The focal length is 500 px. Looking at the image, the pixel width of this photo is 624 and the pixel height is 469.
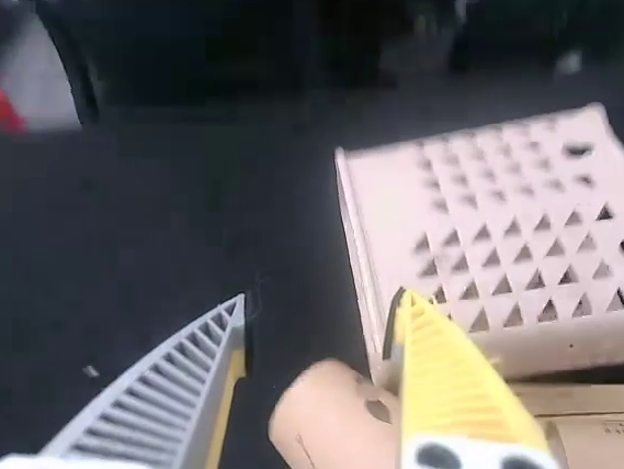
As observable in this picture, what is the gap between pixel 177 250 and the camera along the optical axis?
0.35 meters

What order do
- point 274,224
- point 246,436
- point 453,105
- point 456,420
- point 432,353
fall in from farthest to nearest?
point 453,105, point 274,224, point 246,436, point 432,353, point 456,420

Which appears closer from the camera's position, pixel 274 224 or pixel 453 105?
pixel 274 224

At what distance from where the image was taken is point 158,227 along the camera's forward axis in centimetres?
37.0

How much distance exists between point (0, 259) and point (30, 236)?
0.085 feet

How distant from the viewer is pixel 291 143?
411mm

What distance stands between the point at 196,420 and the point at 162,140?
0.37 m

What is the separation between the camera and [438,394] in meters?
0.09

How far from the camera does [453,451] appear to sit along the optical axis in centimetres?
7.7

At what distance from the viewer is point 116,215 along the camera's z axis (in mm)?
380

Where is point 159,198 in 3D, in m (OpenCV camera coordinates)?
(-0.119, -0.028, 0.387)

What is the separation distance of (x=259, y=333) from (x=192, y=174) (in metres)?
0.15

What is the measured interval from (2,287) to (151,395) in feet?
1.06

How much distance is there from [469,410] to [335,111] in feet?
1.21

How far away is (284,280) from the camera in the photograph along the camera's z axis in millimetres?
333

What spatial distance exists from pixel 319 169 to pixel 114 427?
1.046 ft

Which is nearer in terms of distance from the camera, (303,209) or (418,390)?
(418,390)

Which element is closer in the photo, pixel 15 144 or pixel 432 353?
pixel 432 353

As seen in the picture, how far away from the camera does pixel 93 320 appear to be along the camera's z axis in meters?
0.33

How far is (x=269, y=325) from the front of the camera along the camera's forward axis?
316mm

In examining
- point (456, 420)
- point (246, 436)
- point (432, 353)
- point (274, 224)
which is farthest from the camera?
point (274, 224)

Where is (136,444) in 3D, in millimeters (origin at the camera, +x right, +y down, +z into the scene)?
(-29, 34, 83)

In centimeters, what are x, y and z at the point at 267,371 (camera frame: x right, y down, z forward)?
(-2.7, 8.2, 29.9)
